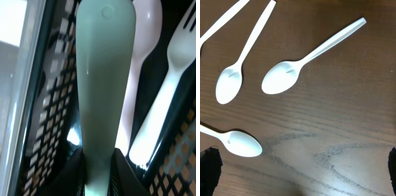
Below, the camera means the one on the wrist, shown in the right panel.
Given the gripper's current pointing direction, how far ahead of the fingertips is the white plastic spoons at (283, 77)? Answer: 18.1 centimeters
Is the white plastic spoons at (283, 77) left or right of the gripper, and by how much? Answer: Left by 2.7 centimeters
